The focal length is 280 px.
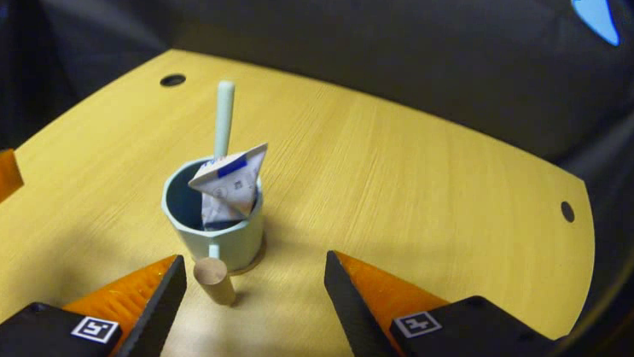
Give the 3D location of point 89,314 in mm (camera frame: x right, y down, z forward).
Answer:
(-81, 65, 65)

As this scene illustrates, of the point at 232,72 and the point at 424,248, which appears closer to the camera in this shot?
the point at 424,248

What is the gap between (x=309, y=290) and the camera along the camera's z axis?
266mm

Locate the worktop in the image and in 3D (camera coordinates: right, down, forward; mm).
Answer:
(416,190), at (144, 23, 376)

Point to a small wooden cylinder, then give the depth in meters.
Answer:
(214, 279), 0.171 meters

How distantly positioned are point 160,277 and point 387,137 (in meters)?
0.407

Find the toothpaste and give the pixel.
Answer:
(229, 185)

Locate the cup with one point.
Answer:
[240,246]

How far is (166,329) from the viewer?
9.2cm

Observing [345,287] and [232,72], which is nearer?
[345,287]

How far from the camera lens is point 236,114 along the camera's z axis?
1.423 ft

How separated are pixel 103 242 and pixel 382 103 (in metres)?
0.546

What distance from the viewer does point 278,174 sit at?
1.180 ft

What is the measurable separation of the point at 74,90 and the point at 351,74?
0.842 m

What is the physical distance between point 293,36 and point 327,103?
16.5 cm

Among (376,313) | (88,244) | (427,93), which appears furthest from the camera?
(427,93)

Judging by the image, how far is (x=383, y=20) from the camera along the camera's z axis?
38.8cm

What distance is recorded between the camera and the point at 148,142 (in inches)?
15.48

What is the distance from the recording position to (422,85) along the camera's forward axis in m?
0.471

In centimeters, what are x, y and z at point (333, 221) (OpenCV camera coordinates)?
(2.1, 5.9, 32.6)

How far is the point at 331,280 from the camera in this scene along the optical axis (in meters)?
0.148

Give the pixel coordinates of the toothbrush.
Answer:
(223, 118)
